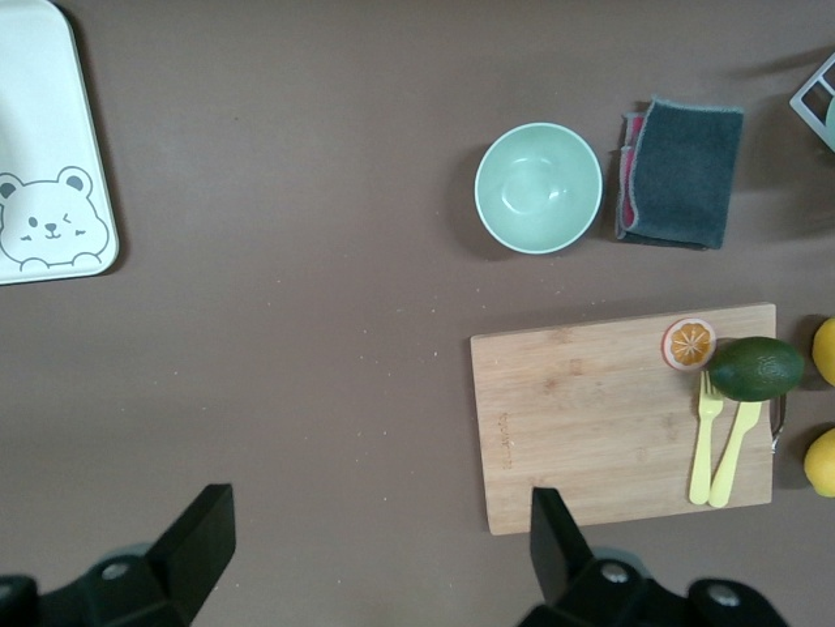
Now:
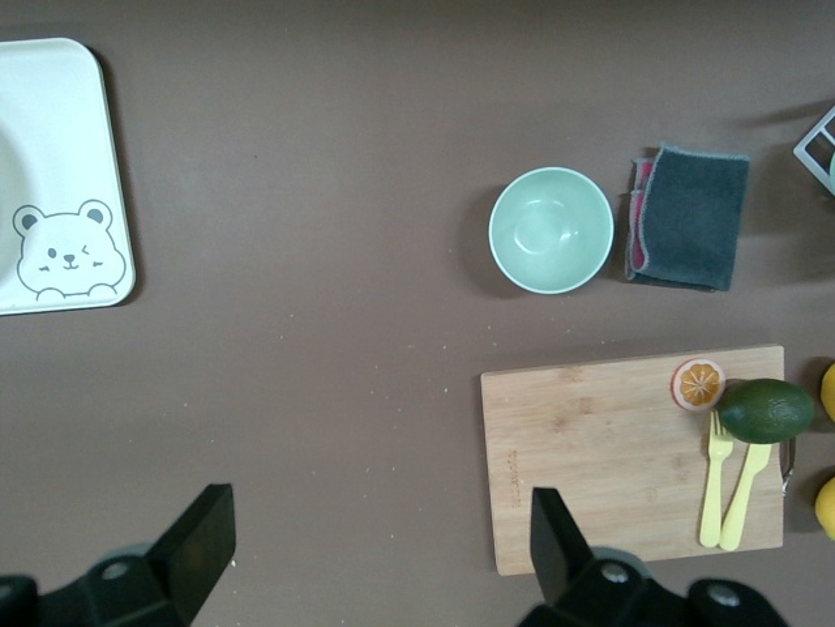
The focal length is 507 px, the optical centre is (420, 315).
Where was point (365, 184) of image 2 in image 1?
[349, 145]
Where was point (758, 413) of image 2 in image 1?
[748, 371]
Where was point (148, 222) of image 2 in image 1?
[129, 189]
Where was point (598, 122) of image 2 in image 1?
[587, 75]
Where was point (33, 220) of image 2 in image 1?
[11, 188]
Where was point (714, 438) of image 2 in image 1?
[704, 397]
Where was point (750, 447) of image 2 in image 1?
[741, 405]
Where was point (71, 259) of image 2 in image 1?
[52, 228]
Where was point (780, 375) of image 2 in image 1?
[772, 333]
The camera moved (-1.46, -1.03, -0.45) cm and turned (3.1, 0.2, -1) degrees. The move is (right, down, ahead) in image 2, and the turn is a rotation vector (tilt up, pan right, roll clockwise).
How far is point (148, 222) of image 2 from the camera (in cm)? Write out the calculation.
Match in image 1: (129, 189)
Lens distortion: small
Without the rotation = (129, 189) rotated by (-3.1, -0.2, 1) degrees = (132, 213)
Parallax in x = 132 - 148 = -16 px
Pixels from centre = 132 - 420 = -288 px
Depth = (focal length × move right - pixels from centre × move ahead) / parallax = (507 × (-1.46) - (-288) × (-0.45)) / (-16) = (-740.22 - 129.6) / (-16) = -869.82 / (-16) = 54.4 cm
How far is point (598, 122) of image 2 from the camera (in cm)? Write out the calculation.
Match in image 1: (587, 75)
Lens distortion: small
Without the rotation = (587, 75) rotated by (-3.1, -0.2, 1) degrees = (585, 111)
Parallax in x = 585 - 598 = -13 px
Pixels from centre = 585 - 420 = 165 px
Depth = (focal length × move right - pixels from centre × move ahead) / parallax = (507 × (-1.46) - 165 × (-0.45)) / (-13) = (-740.22 - (-74.25)) / (-13) = -665.97 / (-13) = 51.2 cm
